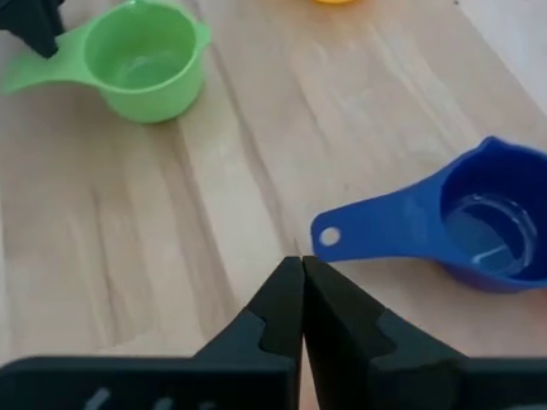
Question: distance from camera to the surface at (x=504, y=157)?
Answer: Depth: 8.6 inches.

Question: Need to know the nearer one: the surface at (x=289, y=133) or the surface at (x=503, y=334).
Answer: The surface at (x=503, y=334) is closer to the camera.

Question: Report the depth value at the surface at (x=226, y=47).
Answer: 12.4 inches from the camera.

